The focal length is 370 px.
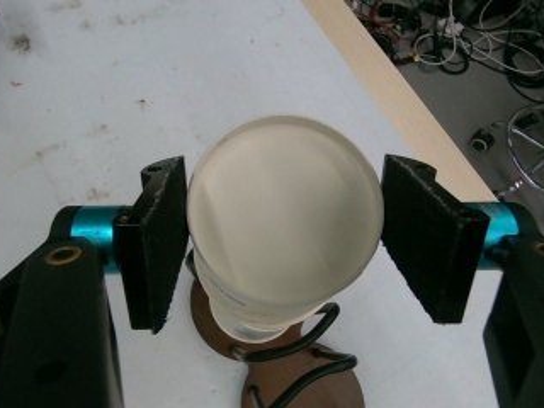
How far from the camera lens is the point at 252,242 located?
0.100m

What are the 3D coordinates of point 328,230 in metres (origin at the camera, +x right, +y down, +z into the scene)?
(0.015, 0.007, 0.102)

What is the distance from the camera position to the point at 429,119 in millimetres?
474

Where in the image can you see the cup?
(284, 211)

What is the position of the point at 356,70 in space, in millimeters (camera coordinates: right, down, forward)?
(108, -172, 482)

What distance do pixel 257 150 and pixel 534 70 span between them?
1.692m

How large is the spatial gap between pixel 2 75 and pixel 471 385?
0.572 metres

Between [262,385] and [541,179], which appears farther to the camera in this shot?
[541,179]

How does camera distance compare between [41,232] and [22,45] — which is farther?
[22,45]

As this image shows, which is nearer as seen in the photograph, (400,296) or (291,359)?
(291,359)

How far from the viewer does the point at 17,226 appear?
13.25 inches

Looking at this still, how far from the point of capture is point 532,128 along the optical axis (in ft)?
4.299

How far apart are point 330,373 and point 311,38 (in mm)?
399

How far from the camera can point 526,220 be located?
82mm

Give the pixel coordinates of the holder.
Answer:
[303, 364]

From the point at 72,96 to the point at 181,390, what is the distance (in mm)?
320

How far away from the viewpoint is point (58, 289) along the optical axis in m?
0.059

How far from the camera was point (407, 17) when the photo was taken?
1419 millimetres

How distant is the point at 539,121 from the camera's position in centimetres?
130.6
